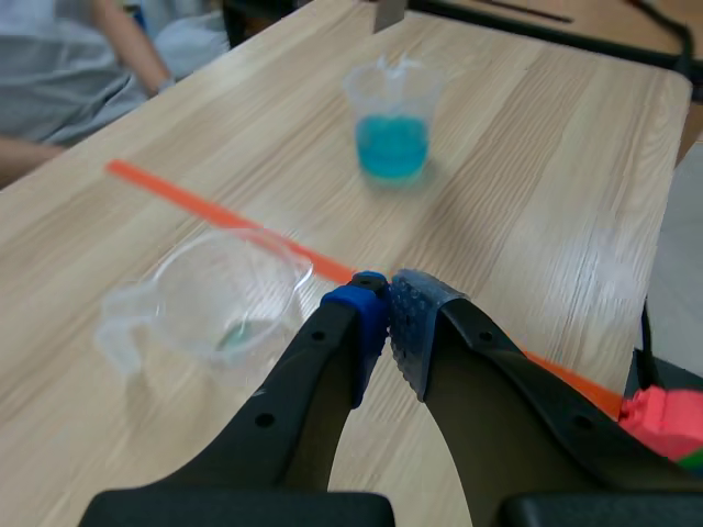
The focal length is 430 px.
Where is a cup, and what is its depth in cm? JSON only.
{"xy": [399, 154], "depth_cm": 42.9}
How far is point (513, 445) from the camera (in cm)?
6.5
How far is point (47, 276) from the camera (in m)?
0.368
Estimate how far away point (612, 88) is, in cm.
56.2
